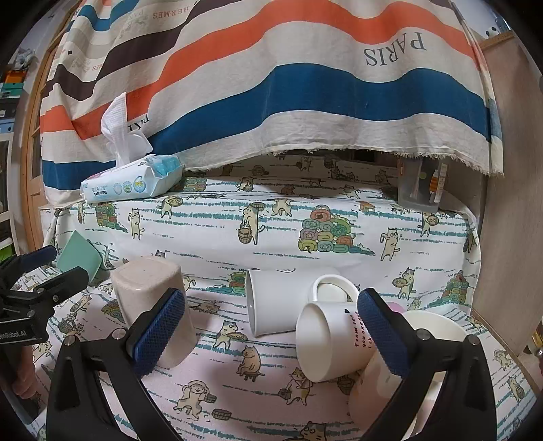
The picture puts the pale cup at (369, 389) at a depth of 10.5cm.
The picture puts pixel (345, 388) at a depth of 14.6cm.
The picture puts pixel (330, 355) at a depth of 13.4cm.
